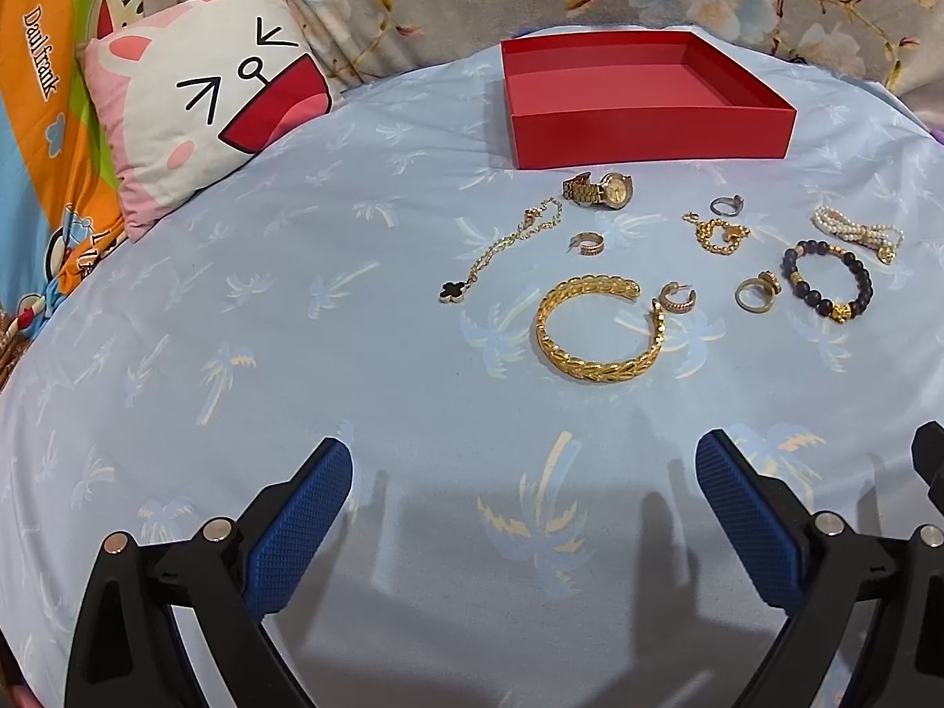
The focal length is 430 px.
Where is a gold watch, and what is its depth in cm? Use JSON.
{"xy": [600, 188], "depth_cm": 25.4}
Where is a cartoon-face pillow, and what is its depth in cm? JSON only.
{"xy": [202, 98], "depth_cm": 36.9}
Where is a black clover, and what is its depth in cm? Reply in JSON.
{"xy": [499, 251], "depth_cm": 23.9}
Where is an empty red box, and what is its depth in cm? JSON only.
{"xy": [647, 130], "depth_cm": 29.0}
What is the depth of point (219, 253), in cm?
28.3
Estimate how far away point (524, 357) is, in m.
0.18
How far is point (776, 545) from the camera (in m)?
0.06
